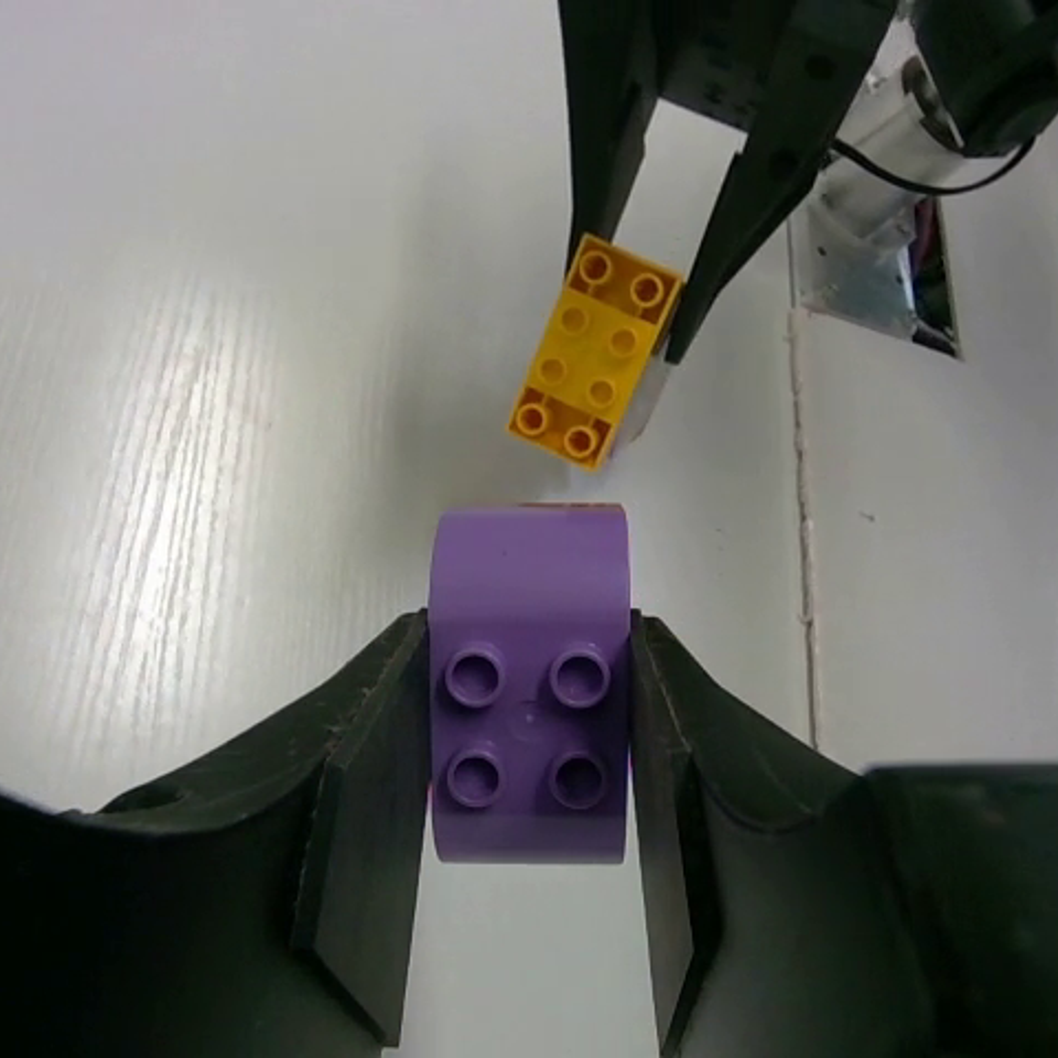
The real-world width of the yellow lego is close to 3.0cm.
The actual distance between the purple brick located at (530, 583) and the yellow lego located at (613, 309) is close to 13.8cm.
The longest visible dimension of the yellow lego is 6.3cm.
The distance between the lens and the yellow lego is 25.2cm.
